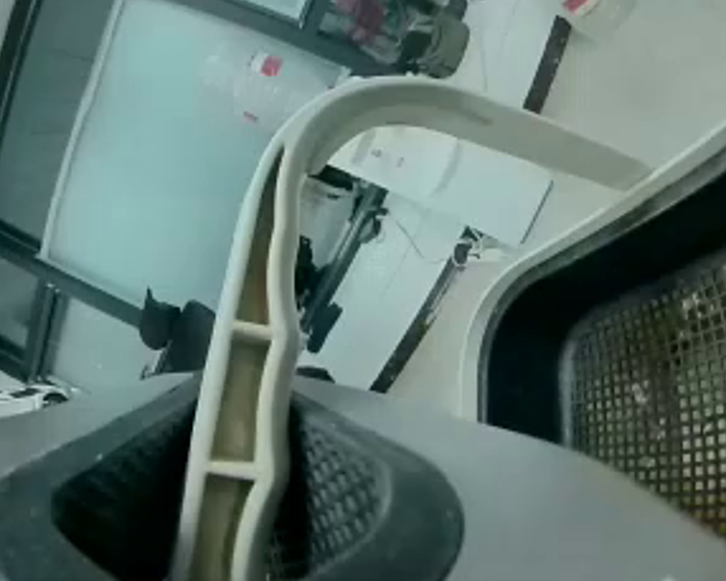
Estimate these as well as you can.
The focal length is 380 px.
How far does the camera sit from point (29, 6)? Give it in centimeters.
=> 108.4 cm.
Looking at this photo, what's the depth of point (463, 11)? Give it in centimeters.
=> 156.1 cm.
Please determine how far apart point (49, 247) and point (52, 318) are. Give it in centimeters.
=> 46.6 cm.
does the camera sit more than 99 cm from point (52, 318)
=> Yes.
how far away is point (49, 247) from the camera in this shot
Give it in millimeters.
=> 1680 mm.
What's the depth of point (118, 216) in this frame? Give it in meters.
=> 1.686 m.
